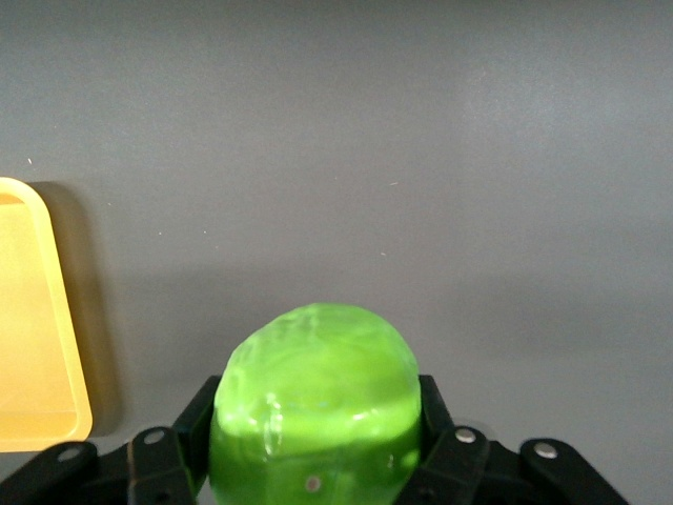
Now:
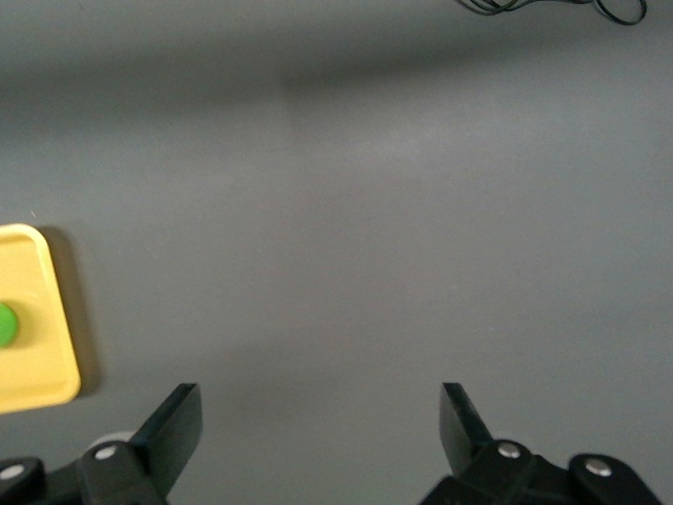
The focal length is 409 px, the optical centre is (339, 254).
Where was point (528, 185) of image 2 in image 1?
out of view
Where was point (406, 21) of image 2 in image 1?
out of view
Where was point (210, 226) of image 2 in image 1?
[308, 207]
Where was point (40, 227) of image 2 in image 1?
[38, 184]
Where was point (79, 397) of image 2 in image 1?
[92, 436]
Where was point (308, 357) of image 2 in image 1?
hidden
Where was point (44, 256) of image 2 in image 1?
[42, 226]
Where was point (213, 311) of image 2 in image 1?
hidden
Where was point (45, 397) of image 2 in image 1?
[41, 435]
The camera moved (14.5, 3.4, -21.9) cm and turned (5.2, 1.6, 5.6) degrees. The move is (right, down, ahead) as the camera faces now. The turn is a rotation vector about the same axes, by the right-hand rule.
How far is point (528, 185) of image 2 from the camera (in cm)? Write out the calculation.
Same point in image 1: out of view, so can't triangulate
Depth by eye ≈ 58.4 cm
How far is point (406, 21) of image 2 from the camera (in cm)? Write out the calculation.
Same point in image 1: out of view, so can't triangulate
Depth by eye ≈ 55.9 cm
